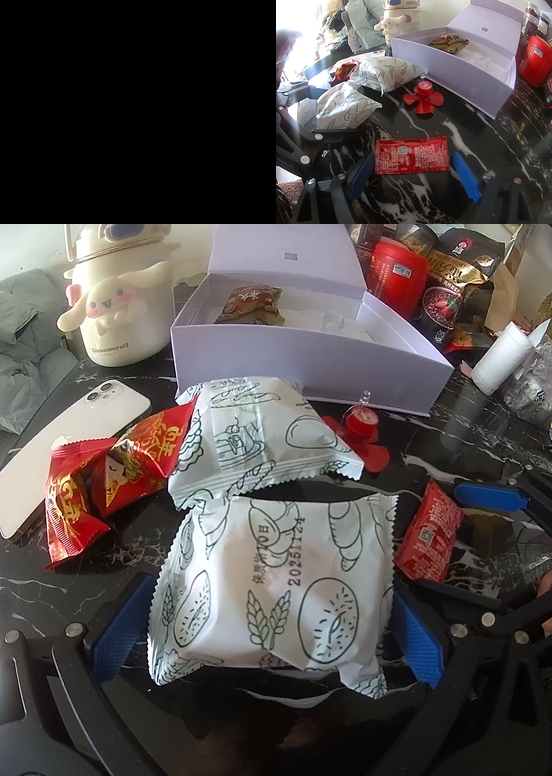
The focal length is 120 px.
[INFO] which nearer the red ketchup sachet near (411, 155) vs the red flower-shaped trinket near (424, 98): the red ketchup sachet
[INFO] point (373, 210) observed depth: 8 cm
[INFO] point-to-point distance the red ketchup sachet near (411, 155)–the red flower-shaped trinket near (424, 98): 8 cm
[INFO] depth reading for point (325, 166): 11 cm
[INFO] nearer to lens (point (407, 94) / point (411, 18)): point (407, 94)
[INFO] point-to-point distance point (411, 18)–point (407, 94): 20 cm
[INFO] camera range to point (462, 149): 12 cm
[INFO] point (402, 139) depth value: 13 cm
